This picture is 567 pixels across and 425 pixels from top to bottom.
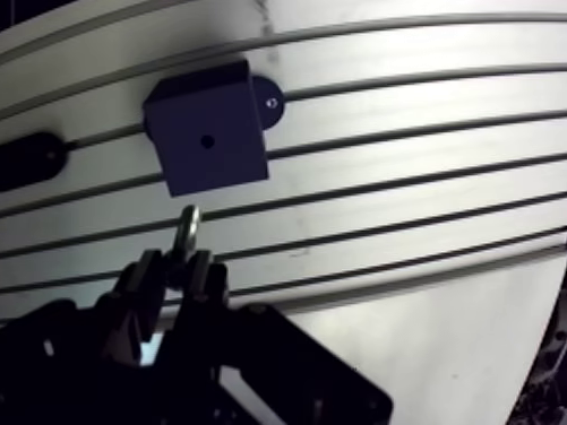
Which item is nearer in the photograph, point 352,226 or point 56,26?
point 56,26

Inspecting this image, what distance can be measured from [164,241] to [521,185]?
1.235ft

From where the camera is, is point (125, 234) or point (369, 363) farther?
point (369, 363)

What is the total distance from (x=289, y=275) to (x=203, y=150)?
0.650 ft

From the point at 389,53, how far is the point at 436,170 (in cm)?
12.3

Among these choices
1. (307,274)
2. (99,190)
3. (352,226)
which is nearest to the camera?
(99,190)

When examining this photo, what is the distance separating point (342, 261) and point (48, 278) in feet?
1.07

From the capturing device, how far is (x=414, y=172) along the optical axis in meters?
0.40

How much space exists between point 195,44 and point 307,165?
0.14 meters

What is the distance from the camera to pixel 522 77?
1.153 feet

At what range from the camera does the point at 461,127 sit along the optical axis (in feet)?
1.25

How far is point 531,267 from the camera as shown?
1.511 ft

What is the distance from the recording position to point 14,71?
1.031 ft

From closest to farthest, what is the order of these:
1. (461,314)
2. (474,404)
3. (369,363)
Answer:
(461,314) < (369,363) < (474,404)

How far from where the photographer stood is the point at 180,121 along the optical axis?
285mm

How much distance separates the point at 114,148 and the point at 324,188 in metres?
0.19

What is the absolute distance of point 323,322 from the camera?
47.8cm

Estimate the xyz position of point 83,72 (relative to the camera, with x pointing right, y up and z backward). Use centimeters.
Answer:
(-16.7, 11.9, -32.4)

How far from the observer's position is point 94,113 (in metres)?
0.34

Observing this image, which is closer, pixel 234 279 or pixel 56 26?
pixel 56 26

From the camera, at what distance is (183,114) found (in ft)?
0.93

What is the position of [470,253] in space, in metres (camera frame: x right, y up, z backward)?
(0.212, -0.045, -0.458)

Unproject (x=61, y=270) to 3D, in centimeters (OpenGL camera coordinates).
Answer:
(-24.3, -6.4, -43.0)
